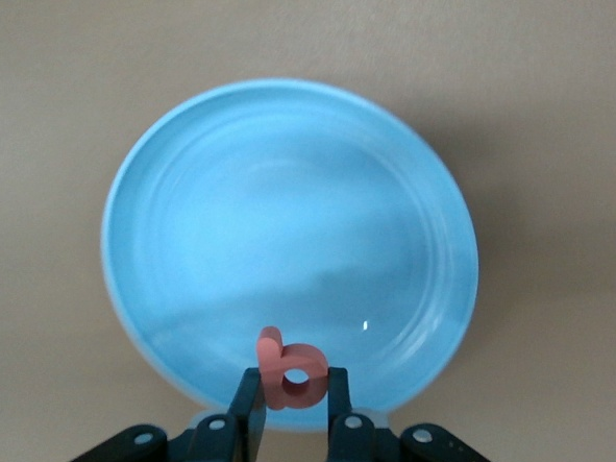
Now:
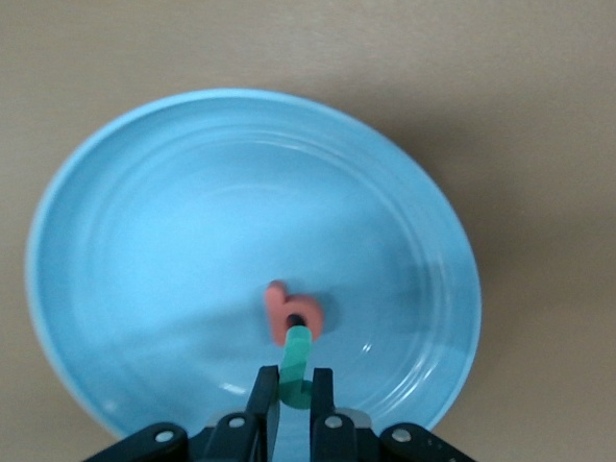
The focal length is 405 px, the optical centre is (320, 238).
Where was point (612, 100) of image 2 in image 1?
[603, 112]
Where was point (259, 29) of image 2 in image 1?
[310, 32]
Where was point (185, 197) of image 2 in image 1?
[235, 168]
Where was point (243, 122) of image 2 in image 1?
[292, 108]
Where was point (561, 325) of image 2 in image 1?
[548, 307]
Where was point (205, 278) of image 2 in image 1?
[245, 239]
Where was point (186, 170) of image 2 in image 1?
[239, 145]
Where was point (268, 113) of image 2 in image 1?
[313, 101]
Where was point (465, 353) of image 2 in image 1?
[459, 322]
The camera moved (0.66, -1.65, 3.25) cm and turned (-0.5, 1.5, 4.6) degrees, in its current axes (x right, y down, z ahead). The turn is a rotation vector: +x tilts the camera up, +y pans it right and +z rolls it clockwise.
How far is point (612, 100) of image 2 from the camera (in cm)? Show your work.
Same point in image 1: (603, 112)
Lens distortion: small
Corrected for the turn = (603, 112) rotated by (0.5, -1.5, -4.6) degrees = (577, 89)
Shift in x = 577 - 612 = -35 px
Pixels from centre = 577 - 320 = 257 px
Depth = (focal length * move right - pixels from centre * move ahead) / shift = (405 * 0.66 - 257 * 3.25) / (-35) = (267.3 - 835.25) / (-35) = -567.95 / (-35) = 16.2 cm
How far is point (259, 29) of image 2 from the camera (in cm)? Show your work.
Same point in image 1: (310, 32)
Lens distortion: small
Corrected for the turn = (310, 32) rotated by (0.5, -1.5, -4.6) degrees = (283, 29)
Shift in x = 283 - 259 = 24 px
Pixels from centre = 283 - 320 = -37 px
Depth = (focal length * move right - pixels from centre * move ahead) / shift = (405 * 0.66 - (-37) * 3.25) / 24 = (267.3 - (-120.25)) / 24 = 387.55 / 24 = 16.1 cm
